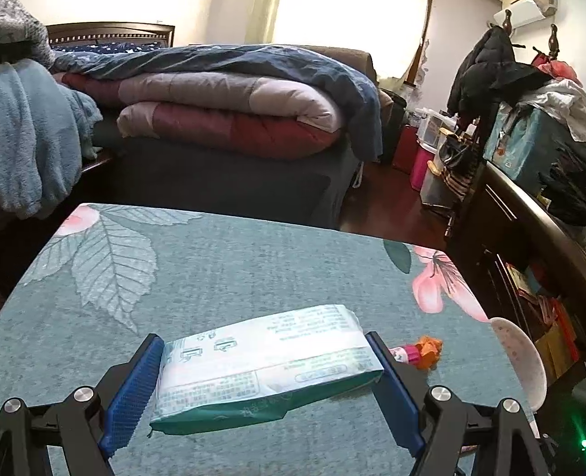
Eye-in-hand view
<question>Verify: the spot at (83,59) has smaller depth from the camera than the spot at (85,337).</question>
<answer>No.</answer>
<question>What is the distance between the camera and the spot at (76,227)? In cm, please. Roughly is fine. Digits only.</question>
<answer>26</answer>
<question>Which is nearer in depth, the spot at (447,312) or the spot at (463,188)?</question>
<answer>spot at (447,312)</answer>
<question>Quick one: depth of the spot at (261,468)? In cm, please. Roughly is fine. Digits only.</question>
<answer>13</answer>
